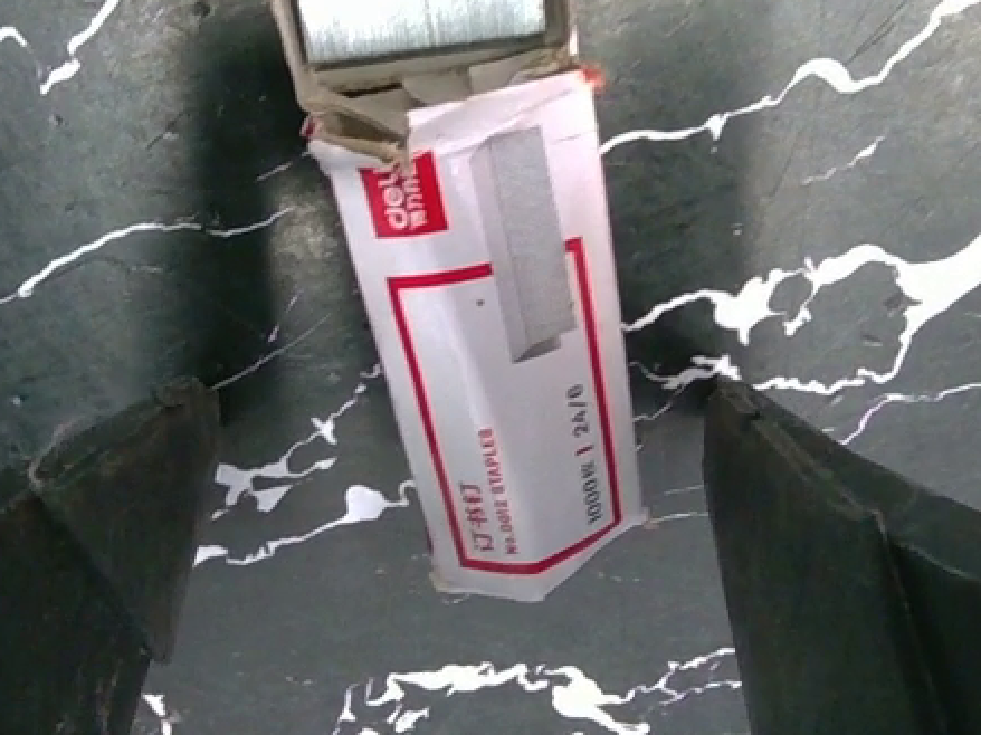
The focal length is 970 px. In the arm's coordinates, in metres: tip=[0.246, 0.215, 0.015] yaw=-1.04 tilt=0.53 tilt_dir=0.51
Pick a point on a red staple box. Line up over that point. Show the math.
Red staple box: at (506, 342)
Going straight down, the gripper lands at: (453, 399)
Gap right in the image ≈ 0.008 m
Gap up in the image ≈ 0.019 m
Image right, in the arm's axes = (cos(yaw), sin(yaw)) = (cos(-1.04), sin(-1.04)) = (0.506, -0.862)
Image up, in the arm's axes = (-sin(yaw), cos(yaw)) = (0.862, 0.506)
Move = gap right × image right + gap up × image up = 0.008 × (0.506, -0.862) + 0.019 × (0.862, 0.506) = (0.020, 0.003) m
Target = tip + move = (0.246, 0.215) + (0.020, 0.003) = (0.266, 0.218) m
Distance to move = √(0.020² + 0.003²) = 0.02022 m
Already lined up (within 0.02 m)? 0.02022 ≥ 0.02, so no
